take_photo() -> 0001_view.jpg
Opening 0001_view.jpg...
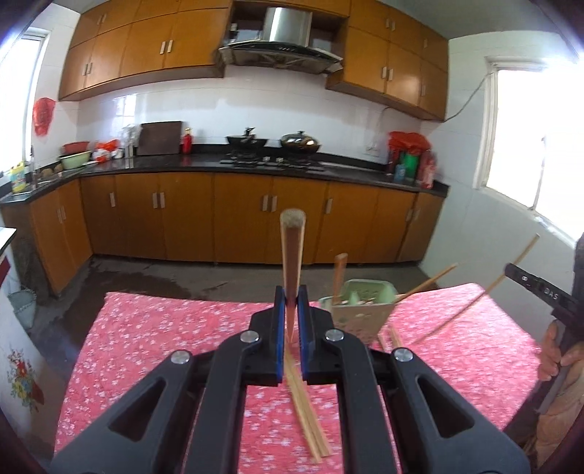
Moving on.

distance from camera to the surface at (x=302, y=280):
160 cm
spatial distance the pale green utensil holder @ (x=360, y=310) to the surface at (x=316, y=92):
188 cm
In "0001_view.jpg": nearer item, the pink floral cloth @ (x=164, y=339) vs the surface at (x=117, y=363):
The surface at (x=117, y=363)
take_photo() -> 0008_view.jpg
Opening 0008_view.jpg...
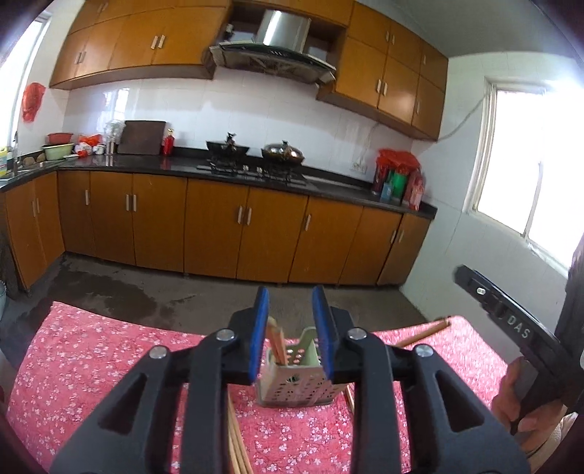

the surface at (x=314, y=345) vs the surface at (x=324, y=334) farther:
The surface at (x=314, y=345)
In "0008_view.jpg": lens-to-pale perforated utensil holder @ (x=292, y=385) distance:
25 cm
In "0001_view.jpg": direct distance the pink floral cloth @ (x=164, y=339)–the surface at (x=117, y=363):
12 cm
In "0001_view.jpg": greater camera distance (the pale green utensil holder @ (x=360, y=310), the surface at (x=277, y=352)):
The pale green utensil holder @ (x=360, y=310)
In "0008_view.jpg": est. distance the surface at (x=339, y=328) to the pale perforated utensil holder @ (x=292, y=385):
22 cm
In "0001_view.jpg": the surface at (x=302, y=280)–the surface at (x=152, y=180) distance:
125 cm
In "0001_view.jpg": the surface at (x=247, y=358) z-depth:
7 cm
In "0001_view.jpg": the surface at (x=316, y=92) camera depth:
162 cm
